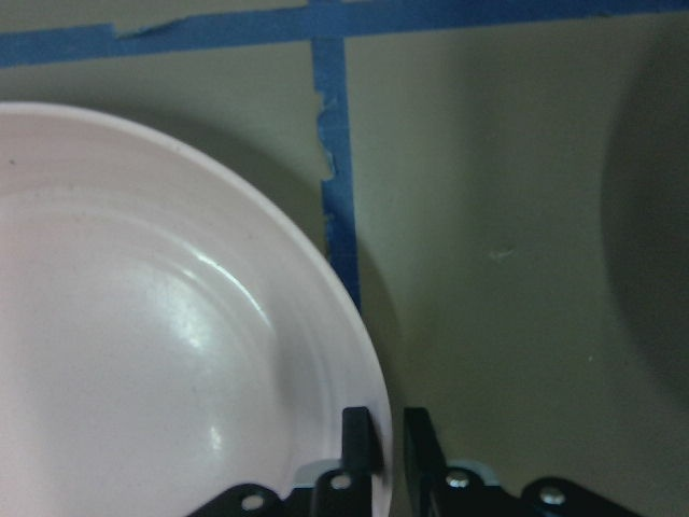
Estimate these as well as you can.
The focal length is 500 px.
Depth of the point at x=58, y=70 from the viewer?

about 15.2 cm

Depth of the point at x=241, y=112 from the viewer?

about 15.3 cm

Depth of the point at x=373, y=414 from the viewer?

about 15.5 cm

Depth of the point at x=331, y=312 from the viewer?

about 15.5 cm

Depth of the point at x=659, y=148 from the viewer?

about 15.2 cm

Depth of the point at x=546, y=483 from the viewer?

about 10.8 cm

